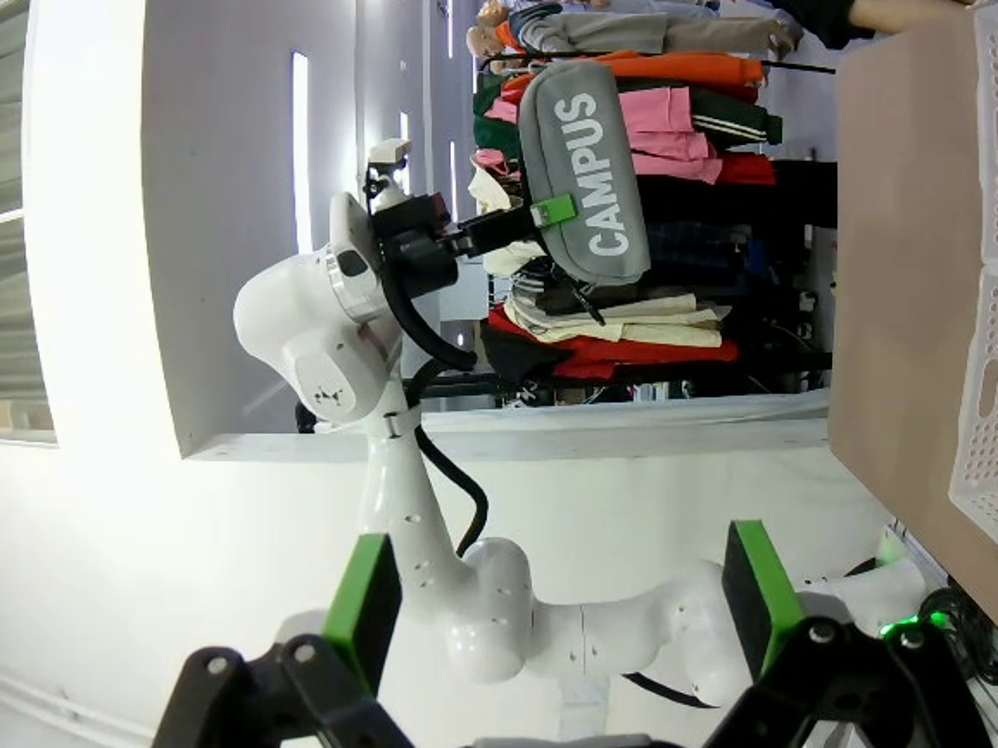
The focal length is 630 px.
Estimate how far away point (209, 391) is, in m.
2.100
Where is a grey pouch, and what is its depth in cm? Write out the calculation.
Pixel: (575, 147)
Edges: (558, 62), (602, 286)
Size in pixels = √((602 − 558)² + (286 − 62)²) = 228 px
Real size ≈ 20.7 cm
Depth = focal length × real size ÷ size in pixels = 630 × 20.7 ÷ 228 = 57.2 cm
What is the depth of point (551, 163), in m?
0.542
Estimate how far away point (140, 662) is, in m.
1.990
